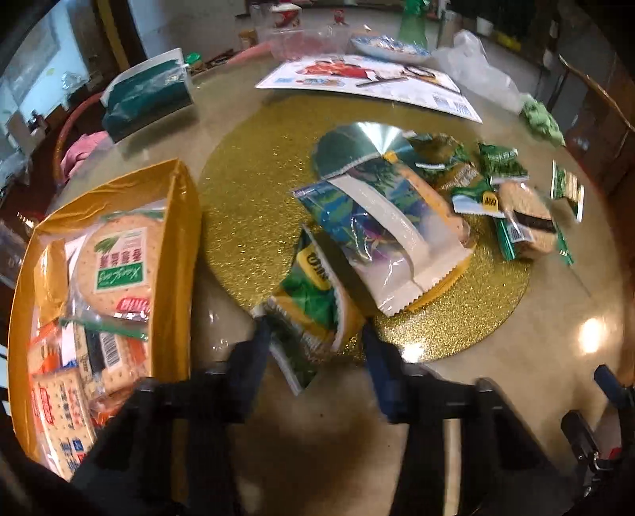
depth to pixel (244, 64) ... 14.2 in
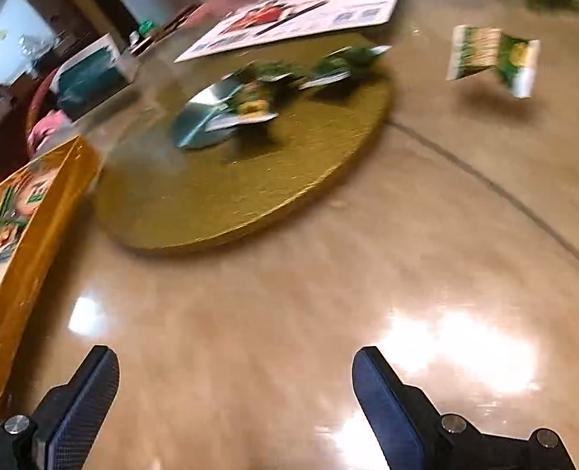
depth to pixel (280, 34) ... 15.5 in
